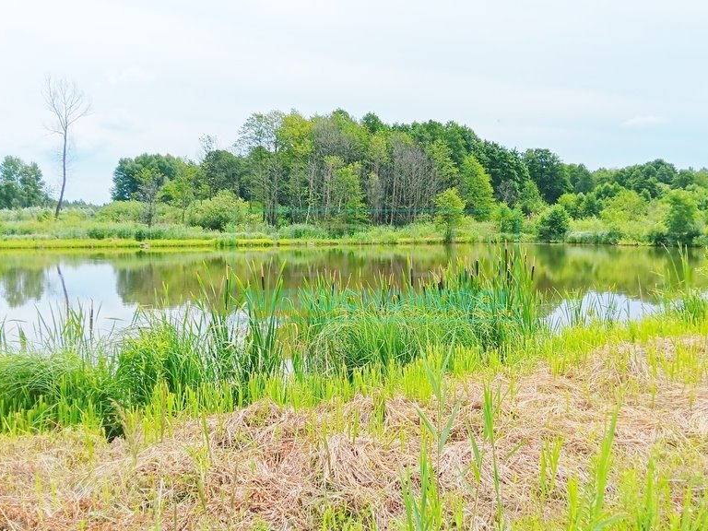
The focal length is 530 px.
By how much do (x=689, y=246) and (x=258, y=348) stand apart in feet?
107

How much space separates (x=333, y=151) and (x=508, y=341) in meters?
29.2

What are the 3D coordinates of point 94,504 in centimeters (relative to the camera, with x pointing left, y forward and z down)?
(106, 221, 98)

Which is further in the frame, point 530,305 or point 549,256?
point 549,256

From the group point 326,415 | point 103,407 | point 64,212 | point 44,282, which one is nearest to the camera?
point 326,415

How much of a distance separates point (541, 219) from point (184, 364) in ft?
90.4

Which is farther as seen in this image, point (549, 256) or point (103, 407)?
point (549, 256)

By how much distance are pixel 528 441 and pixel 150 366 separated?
317cm

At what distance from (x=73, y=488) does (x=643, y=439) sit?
8.68ft

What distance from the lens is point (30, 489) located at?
7.68 ft

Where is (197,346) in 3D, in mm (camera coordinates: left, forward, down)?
(1387, 4783, 718)

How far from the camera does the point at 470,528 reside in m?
1.94

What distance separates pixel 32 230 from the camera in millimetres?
34836

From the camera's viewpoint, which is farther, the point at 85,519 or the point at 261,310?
the point at 261,310

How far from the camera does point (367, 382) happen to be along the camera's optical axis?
416cm

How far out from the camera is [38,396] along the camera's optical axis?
4.41 meters

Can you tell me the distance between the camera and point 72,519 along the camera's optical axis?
2.11m

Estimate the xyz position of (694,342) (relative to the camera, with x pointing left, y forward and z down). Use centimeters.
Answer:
(-302, 458, 68)

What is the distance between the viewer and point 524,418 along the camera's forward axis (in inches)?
109

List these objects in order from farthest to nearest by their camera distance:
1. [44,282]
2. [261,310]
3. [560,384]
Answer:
[44,282] → [261,310] → [560,384]

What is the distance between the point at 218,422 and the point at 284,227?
29.1 m

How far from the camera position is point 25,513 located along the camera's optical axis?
2141mm

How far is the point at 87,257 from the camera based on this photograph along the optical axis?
2595 cm
